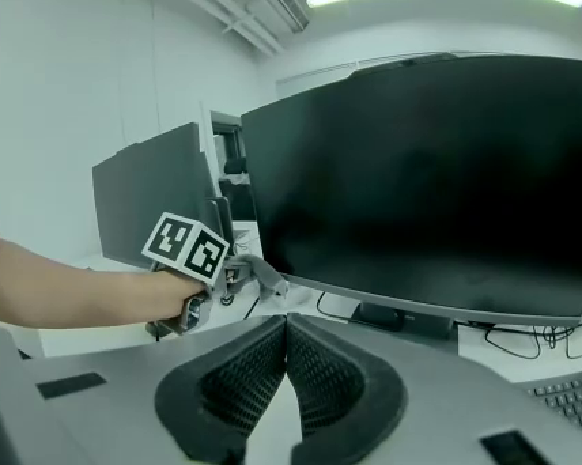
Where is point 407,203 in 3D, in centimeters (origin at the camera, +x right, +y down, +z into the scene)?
(14.1, -3.4, 23.0)

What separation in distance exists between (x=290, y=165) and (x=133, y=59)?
1.839 metres

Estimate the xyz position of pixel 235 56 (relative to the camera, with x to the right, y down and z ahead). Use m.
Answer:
(-0.713, -2.279, 2.082)

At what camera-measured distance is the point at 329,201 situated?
290mm

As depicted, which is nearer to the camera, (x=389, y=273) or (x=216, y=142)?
(x=389, y=273)

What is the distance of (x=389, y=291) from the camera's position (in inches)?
11.14

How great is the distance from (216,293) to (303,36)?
3.383 m

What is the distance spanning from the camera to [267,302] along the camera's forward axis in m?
0.518

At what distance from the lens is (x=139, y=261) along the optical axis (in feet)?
1.589

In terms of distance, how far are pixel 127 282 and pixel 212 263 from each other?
0.110m

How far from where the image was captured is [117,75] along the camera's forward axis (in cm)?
94.4

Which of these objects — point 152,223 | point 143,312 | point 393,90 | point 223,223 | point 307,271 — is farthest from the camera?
point 223,223

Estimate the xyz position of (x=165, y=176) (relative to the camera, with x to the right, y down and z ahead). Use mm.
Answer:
(-269, -117, 387)

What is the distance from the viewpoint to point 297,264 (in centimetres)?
36.6

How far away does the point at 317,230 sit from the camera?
0.318 m

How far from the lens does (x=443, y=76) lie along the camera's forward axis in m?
0.155

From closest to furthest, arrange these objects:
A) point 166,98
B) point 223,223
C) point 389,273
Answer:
point 389,273 < point 223,223 < point 166,98

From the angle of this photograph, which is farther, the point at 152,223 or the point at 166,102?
the point at 166,102

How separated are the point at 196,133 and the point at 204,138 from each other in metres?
1.762

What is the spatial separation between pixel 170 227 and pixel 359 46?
3.112 m

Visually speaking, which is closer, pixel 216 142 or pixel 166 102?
pixel 166 102

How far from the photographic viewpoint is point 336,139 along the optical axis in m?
0.252

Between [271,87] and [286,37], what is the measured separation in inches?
31.56
